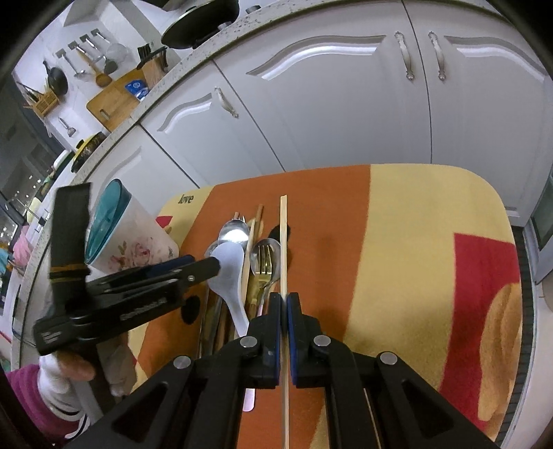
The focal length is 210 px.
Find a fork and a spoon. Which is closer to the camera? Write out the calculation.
Fork: at (263, 270), depth ~ 20.2 cm
Spoon: at (235, 231), depth ~ 23.1 cm
Depths: 20.2 < 23.1
Closer to the camera: fork
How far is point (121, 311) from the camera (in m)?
0.097
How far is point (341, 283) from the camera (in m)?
0.167
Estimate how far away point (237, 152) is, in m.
0.640
